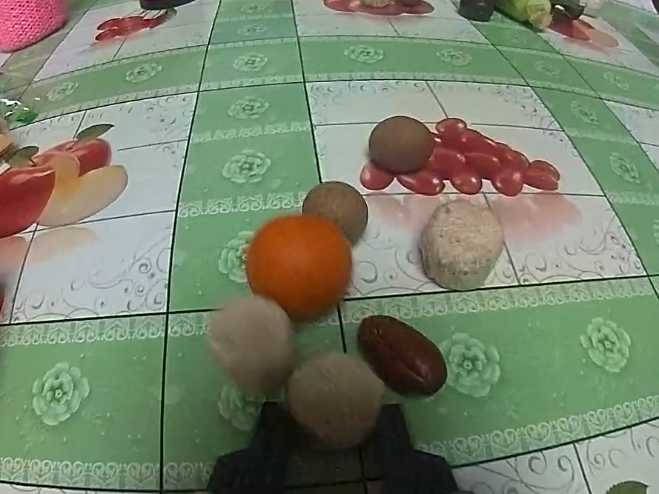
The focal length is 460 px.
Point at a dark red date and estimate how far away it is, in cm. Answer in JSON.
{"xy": [402, 354], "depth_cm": 13.1}
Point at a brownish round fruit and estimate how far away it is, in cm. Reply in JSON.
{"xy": [334, 212], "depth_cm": 14.8}
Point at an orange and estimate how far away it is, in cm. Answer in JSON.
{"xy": [300, 266], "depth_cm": 12.8}
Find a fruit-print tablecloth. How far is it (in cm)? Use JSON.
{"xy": [559, 338], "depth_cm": 14.6}
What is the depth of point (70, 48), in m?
0.27
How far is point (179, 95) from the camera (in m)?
0.22
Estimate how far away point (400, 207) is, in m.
0.17
